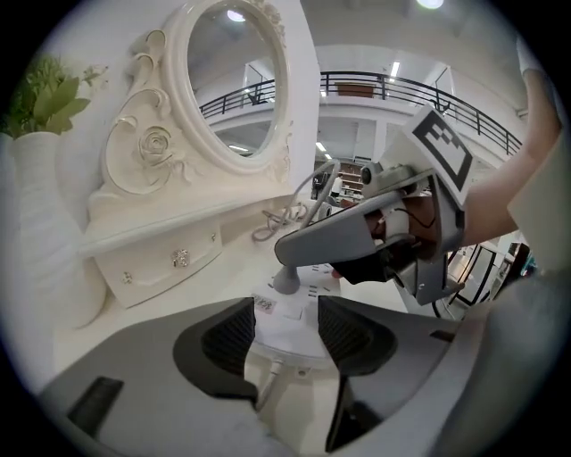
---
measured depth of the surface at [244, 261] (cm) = 21.1
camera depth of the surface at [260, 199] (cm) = 29.3
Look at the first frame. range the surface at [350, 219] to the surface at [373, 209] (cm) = 1.7
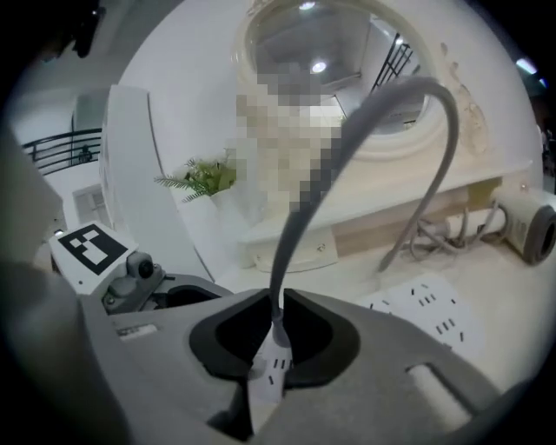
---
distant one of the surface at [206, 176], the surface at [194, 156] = surface at [194, 156]
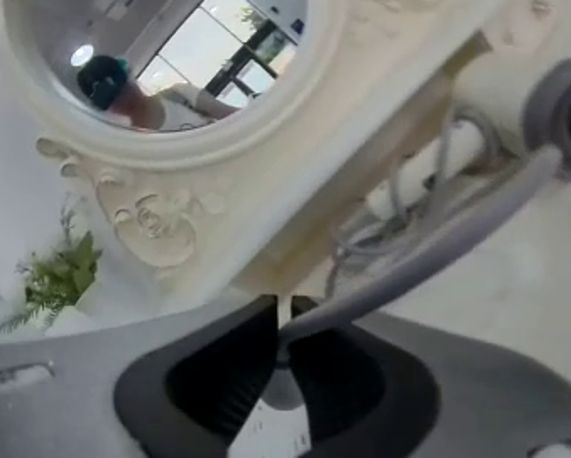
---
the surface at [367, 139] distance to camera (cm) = 22.7
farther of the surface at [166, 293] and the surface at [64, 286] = surface at [166, 293]
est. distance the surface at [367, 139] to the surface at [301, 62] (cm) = 14.2
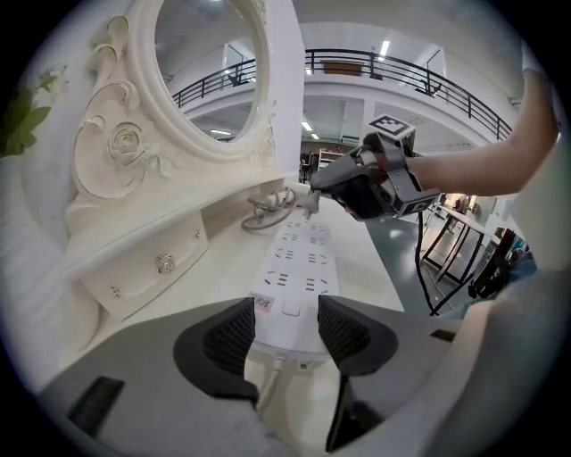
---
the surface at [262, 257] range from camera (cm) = 20.2
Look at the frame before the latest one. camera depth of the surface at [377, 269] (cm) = 23.0
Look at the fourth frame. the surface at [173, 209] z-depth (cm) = 12.5
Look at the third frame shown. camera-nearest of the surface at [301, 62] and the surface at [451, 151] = surface at [451, 151]
